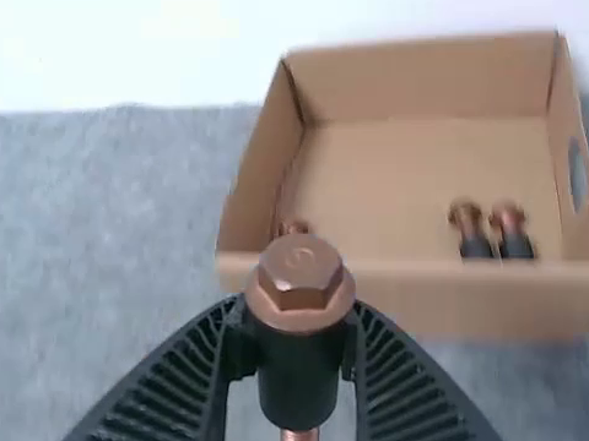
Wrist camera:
distance from camera to point (550, 118)? Report lengths in inches. Just the number. 14.6
distance from camera to point (125, 385)? Report lengths in inches. Just the number. 3.8
distance from camera to the box at (415, 288)? Report lengths in inches. Just the number. 10.4
distance from camera to point (314, 33)? Report lengths in inches. Just the number. 16.4
distance from camera to point (183, 221)? Report lengths in inches. Just the number. 16.0
